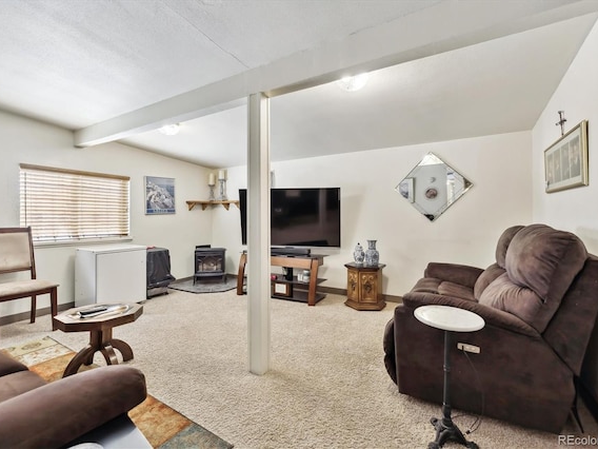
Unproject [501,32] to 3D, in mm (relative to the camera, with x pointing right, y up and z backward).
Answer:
(1011, 961, -1499)

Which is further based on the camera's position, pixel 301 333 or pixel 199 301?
pixel 199 301

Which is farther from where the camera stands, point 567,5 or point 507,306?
point 507,306

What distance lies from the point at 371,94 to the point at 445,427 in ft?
8.23

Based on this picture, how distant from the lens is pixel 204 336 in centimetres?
281

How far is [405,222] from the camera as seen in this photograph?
3938mm

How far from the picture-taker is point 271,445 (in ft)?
4.84

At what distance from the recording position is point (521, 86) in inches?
98.9

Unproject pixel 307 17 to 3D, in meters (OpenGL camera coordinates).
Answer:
(0.05, 1.17, -1.66)

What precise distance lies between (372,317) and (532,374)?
1.90 metres

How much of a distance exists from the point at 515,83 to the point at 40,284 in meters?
4.72

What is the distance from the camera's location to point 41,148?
132 inches

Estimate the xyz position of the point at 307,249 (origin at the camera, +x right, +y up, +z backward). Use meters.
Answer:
(0.12, -0.36, -4.26)

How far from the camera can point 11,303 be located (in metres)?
3.10

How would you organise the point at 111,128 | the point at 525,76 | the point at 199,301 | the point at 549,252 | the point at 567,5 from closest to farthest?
the point at 567,5, the point at 549,252, the point at 525,76, the point at 111,128, the point at 199,301

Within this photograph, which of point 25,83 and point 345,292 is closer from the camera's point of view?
point 25,83

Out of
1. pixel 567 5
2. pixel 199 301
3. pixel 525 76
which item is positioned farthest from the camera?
pixel 199 301

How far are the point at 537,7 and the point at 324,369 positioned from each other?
2441mm

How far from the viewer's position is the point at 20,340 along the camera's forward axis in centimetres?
266

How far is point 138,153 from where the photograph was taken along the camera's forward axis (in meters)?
4.40

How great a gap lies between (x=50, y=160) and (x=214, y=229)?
8.99ft

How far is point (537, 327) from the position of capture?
5.19 feet

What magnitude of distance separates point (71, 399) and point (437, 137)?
3946 millimetres
